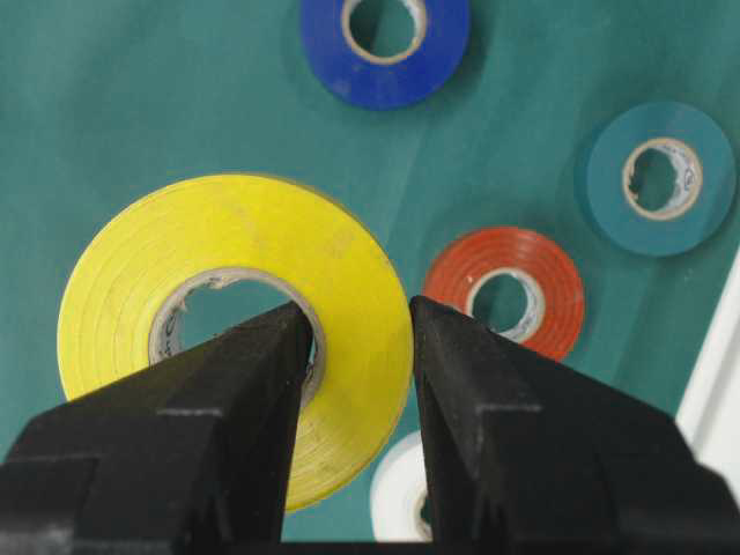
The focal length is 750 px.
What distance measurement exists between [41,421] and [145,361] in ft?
0.180

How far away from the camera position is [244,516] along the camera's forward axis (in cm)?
10.3

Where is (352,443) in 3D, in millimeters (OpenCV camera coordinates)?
(-3, 29, 142)

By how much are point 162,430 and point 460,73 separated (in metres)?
0.284

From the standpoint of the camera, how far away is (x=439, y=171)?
345 millimetres

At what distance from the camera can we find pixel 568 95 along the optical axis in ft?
1.120

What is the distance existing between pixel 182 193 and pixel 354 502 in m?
0.267

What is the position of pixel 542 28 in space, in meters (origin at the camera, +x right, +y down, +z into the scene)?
(0.079, -0.117, 0.336)

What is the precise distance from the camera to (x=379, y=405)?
0.141 m

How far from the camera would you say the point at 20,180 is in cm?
33.2

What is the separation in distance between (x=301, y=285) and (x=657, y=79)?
0.877 ft

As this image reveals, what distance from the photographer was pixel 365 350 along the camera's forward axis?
14.0 cm

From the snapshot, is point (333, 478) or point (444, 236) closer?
point (333, 478)

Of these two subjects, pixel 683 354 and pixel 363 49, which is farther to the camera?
pixel 683 354

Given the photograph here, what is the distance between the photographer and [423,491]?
350mm

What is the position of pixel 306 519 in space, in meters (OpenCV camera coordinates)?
(-0.029, 0.113, 0.370)

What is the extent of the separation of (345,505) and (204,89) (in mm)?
208

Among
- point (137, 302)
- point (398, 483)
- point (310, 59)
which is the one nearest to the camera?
point (137, 302)

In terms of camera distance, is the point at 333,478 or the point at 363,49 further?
the point at 363,49

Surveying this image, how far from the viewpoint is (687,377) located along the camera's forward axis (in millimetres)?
369

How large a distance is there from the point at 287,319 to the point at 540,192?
0.240 meters

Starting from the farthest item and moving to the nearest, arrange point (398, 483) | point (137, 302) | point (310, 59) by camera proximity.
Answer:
point (398, 483) > point (310, 59) > point (137, 302)

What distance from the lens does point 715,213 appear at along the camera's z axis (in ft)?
1.106
